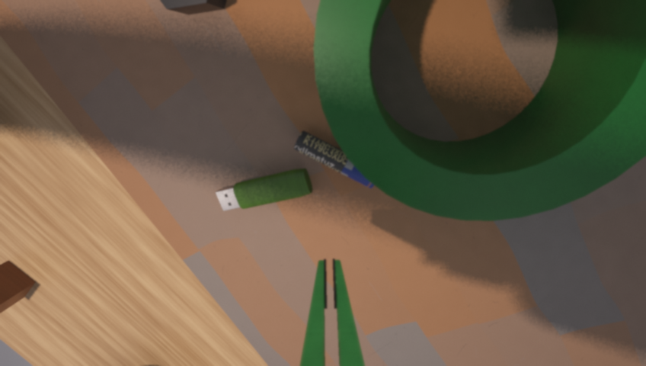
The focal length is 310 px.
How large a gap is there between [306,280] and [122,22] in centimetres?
17.1

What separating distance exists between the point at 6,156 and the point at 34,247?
0.224 feet

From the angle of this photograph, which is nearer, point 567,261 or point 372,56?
point 372,56

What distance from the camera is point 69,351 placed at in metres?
0.26

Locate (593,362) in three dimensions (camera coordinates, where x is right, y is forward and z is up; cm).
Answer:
(15.8, 18.0, -10.5)

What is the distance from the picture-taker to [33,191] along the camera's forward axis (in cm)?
20.2

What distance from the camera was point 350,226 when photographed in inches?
6.81

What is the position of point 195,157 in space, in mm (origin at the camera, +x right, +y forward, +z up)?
(-72, 173, 14)

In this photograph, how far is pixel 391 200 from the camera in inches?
6.43

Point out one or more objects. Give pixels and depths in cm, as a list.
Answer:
- USB stick [266,190]: 16.3 cm
- battery [329,156]: 14.9 cm

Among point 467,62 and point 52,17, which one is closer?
point 467,62

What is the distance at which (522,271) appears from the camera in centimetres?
16.6

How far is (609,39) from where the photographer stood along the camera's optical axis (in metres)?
0.10

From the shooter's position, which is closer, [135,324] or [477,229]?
[477,229]

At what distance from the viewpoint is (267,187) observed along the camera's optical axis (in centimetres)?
16.2

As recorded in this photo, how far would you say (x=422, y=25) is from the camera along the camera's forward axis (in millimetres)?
132

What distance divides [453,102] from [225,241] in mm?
150

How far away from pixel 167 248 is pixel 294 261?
0.09m
